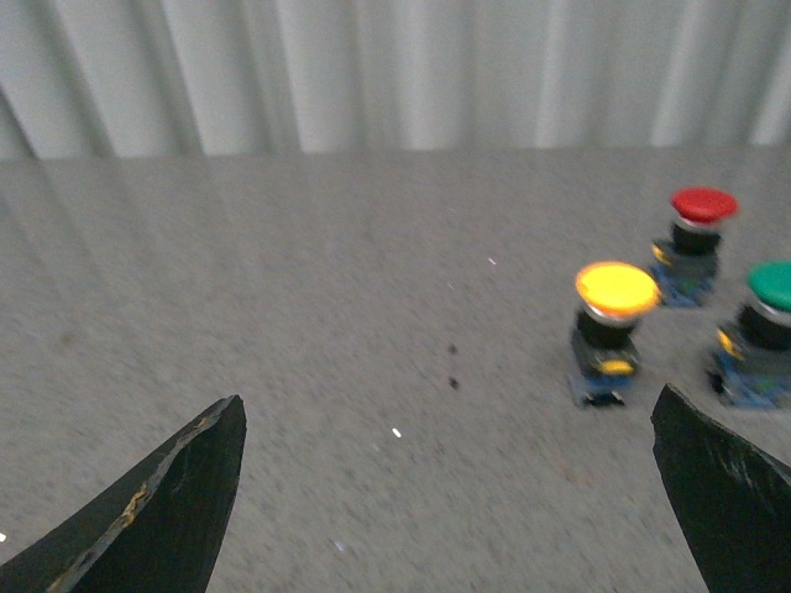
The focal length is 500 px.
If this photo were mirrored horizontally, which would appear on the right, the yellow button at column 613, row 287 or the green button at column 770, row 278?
The yellow button
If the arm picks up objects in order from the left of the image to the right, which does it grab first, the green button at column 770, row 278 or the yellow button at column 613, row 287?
The yellow button
